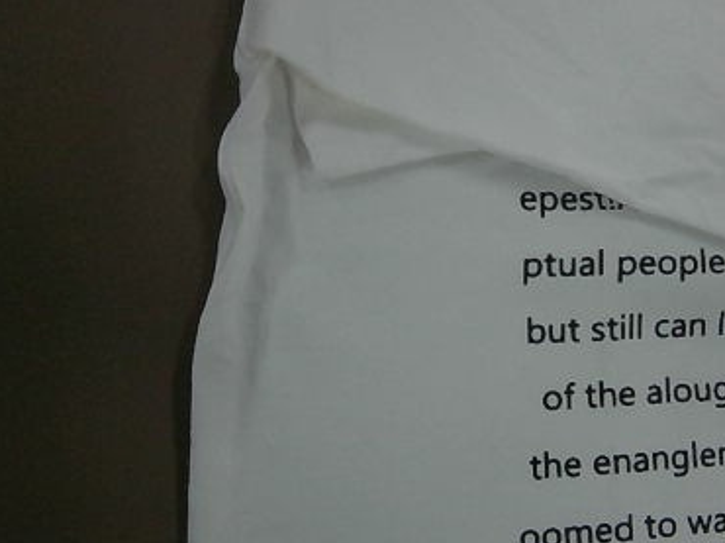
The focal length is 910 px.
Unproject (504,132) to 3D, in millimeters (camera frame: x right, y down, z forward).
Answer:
(48, -47, 304)

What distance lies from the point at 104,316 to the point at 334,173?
8.3 centimetres

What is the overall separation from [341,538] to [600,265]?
12.3cm

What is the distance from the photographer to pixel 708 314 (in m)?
0.307

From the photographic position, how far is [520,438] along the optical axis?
297 millimetres

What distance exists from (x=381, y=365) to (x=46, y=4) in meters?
0.153

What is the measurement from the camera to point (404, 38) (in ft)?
1.000

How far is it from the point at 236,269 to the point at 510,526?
0.396 ft

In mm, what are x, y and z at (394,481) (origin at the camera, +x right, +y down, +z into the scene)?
(10, 67, 291)

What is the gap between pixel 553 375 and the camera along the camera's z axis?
0.984 feet

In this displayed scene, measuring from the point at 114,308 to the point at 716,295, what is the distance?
19.9 centimetres

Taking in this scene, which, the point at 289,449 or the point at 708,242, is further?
the point at 708,242

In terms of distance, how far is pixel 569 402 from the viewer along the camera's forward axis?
0.300 m

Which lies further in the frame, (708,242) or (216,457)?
(708,242)

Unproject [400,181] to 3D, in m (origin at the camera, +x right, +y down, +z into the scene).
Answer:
(0.013, -0.030, 0.301)

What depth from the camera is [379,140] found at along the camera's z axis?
0.985 ft

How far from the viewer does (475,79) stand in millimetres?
305

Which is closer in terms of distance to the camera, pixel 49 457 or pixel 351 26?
pixel 49 457

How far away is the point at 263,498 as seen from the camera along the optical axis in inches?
11.25

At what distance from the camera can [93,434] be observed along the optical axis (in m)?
0.284

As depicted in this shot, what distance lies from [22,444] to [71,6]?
13.5 centimetres
